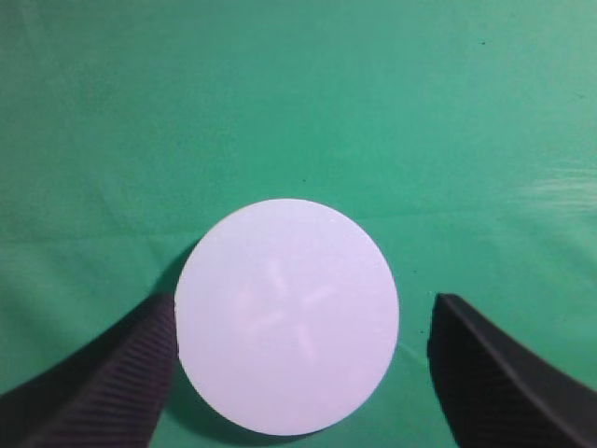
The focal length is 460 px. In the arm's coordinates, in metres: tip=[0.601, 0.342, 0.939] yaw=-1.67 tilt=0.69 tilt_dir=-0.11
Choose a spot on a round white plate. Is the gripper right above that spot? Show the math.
Round white plate: pixel (286, 296)
Spot straight below the gripper: (301, 344)
Error right in the picture ≈ -0.007 m
Error up in the picture ≈ 0.023 m
Picture right, in the arm's axes = (cos(yaw), sin(yaw)) = (cos(-1.67), sin(-1.67)) = (-0.099, -0.995)
Picture up, in the arm's axes = (-sin(yaw), cos(yaw)) = (0.995, -0.099)
Move = error right × picture right + error up × picture up = -0.007 × (-0.099, -0.995) + 0.023 × (0.995, -0.099) = (0.024, 0.005) m
New position = tip + move = (0.601, 0.342) + (0.024, 0.005) = (0.625, 0.347) m
Length of the move = √(0.024² + 0.005²) = 0.025 m
Lined up (within 0.02 m)? 0.025 ≥ 0.02, so no
